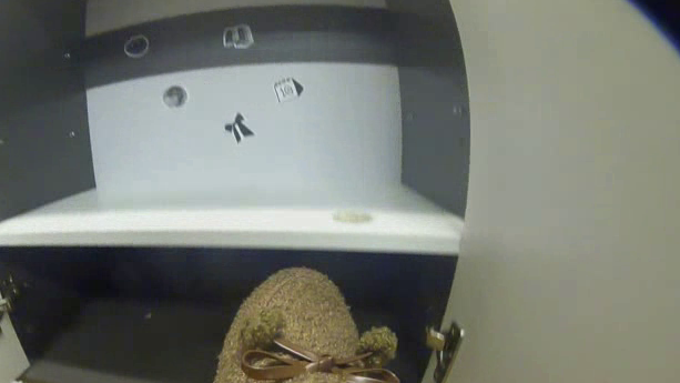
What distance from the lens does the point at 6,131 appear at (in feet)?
0.927

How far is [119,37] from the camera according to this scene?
463mm

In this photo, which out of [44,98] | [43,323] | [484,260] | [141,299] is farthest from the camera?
[141,299]

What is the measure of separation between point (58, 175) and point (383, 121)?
0.487m

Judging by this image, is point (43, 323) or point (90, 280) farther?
point (90, 280)

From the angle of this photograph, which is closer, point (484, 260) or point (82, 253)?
point (484, 260)

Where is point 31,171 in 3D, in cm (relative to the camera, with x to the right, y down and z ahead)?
(-38.5, -5.9, 33.4)

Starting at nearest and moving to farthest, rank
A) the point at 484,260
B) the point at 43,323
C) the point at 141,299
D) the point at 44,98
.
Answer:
the point at 484,260, the point at 43,323, the point at 44,98, the point at 141,299

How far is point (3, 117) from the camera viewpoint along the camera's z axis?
0.278 m

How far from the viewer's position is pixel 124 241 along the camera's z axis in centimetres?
25.0

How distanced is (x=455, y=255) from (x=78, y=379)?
0.404 m

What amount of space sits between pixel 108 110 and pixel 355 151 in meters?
0.402

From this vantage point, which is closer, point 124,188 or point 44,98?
point 44,98

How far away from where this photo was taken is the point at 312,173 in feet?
1.752

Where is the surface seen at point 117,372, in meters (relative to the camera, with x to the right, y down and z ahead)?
(-0.233, 0.216, 0.275)

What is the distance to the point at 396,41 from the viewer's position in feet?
1.621

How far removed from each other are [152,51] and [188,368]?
1.738 feet

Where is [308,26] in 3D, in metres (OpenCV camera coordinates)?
(-0.022, -0.291, 0.493)

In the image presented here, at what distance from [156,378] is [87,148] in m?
0.437

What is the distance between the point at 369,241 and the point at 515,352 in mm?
141

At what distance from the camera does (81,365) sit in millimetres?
270

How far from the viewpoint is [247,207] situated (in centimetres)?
35.0

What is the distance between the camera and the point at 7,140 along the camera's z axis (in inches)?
11.23
